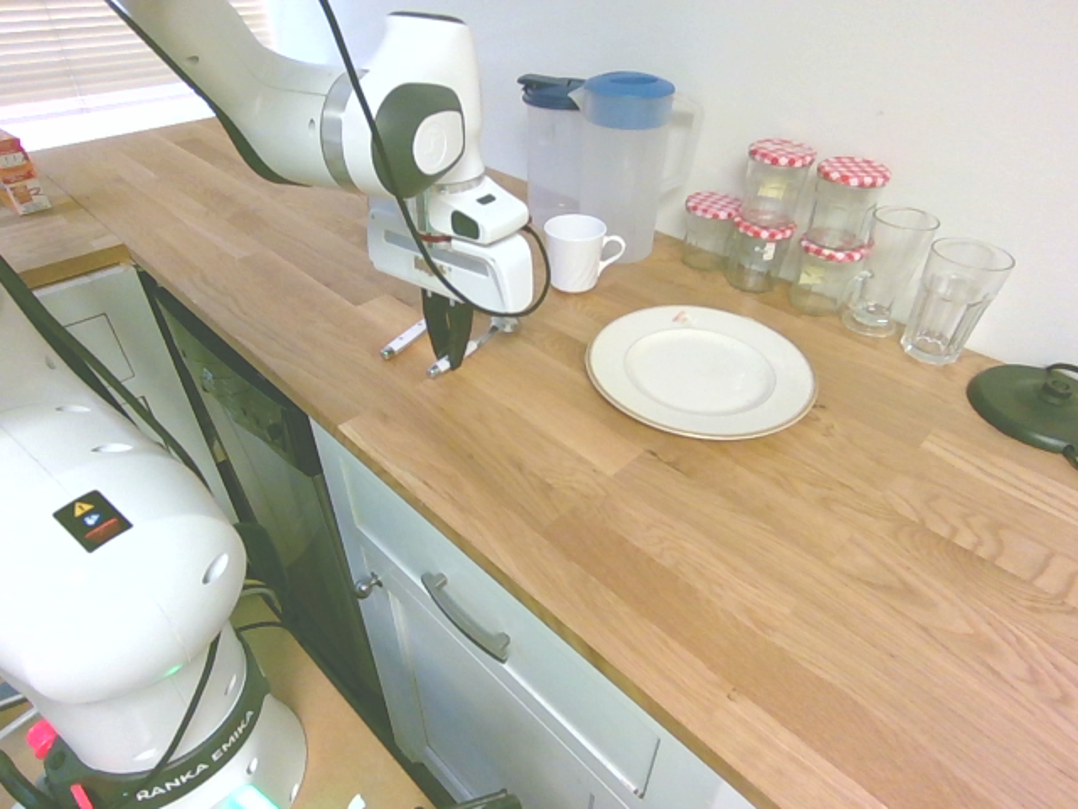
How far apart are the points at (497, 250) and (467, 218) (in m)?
0.039
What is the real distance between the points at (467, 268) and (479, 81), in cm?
16.5
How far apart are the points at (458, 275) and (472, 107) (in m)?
0.156
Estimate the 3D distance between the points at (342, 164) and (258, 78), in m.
0.089
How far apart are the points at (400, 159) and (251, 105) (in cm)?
12.2
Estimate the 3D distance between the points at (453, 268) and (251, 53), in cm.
24.5
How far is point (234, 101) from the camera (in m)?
0.490
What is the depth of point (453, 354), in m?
0.736
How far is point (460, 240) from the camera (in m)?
0.618
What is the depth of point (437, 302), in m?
0.708
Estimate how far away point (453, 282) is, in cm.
66.7
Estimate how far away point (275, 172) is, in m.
0.544
